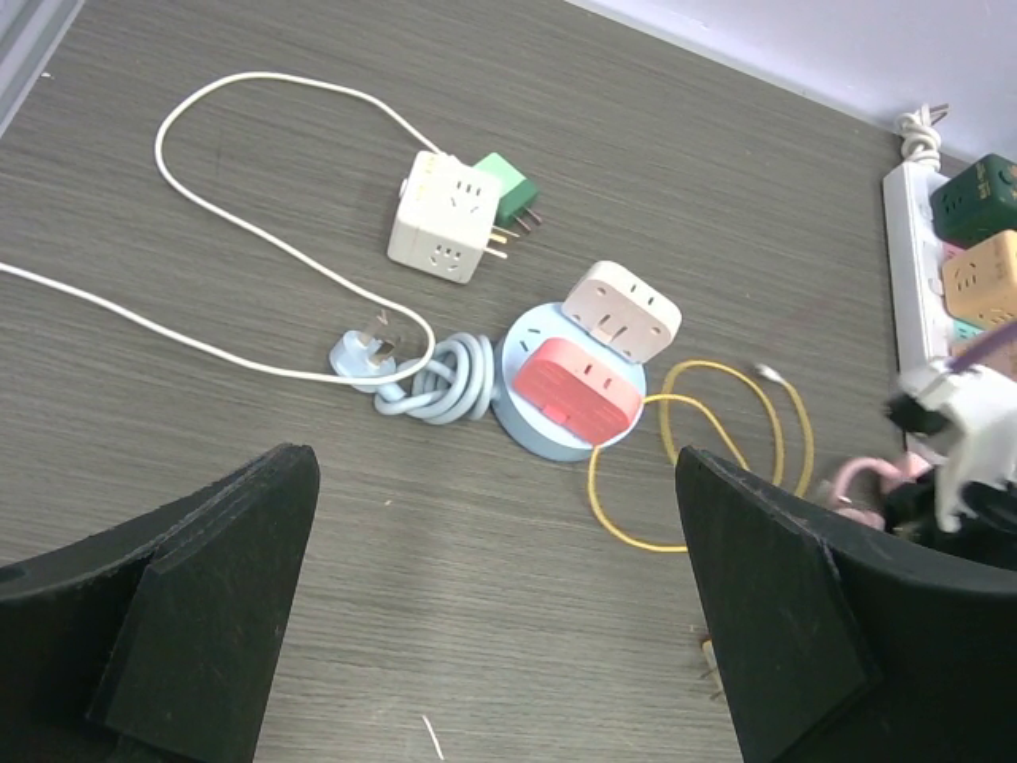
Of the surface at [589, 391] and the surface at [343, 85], the surface at [589, 391] is higher.
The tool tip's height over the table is 22.2 cm.
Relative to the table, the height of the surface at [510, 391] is 3.2 cm.
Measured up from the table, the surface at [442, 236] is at 4.9 cm.
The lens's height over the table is 36.2 cm.
